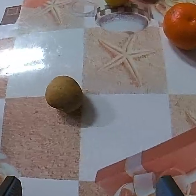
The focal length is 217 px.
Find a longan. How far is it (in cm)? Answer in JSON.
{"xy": [64, 93], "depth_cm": 14.3}
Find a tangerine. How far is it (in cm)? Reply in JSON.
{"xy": [186, 25], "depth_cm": 13.4}
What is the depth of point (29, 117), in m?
0.167
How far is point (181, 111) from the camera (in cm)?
15.0
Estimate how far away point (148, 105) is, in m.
0.155
